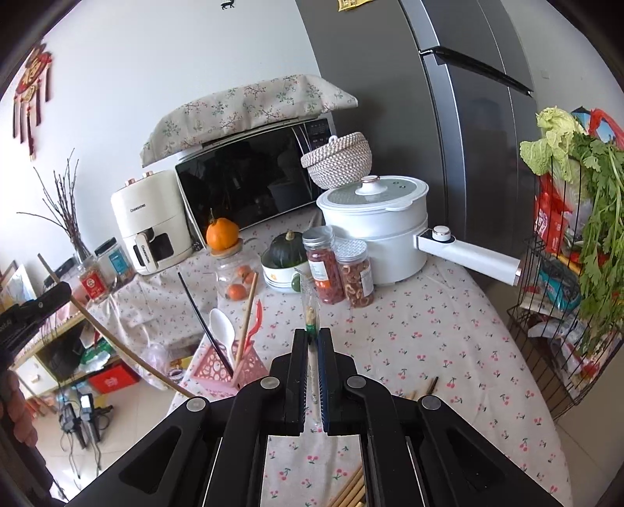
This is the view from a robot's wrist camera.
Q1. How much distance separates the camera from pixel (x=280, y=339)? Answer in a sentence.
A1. From where the picture was taken, pixel (x=280, y=339) is about 43.2 centimeters away.

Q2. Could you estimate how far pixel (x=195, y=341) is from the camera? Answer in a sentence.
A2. The estimated depth of pixel (x=195, y=341) from the camera is 70.8 centimeters.

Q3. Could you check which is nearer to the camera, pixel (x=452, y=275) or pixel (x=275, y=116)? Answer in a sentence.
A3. Between pixel (x=452, y=275) and pixel (x=275, y=116), the one more in the foreground is pixel (x=452, y=275).

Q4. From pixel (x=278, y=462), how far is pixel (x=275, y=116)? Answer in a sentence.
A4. Pixel (x=278, y=462) and pixel (x=275, y=116) are 71.2 centimeters apart.

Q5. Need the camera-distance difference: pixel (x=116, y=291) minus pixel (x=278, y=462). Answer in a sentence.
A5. How much farther pixel (x=116, y=291) is than pixel (x=278, y=462) from the camera: 35.1 centimeters.

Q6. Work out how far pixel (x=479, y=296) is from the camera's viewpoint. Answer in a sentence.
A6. The image puts pixel (x=479, y=296) at a depth of 38.0 centimeters.

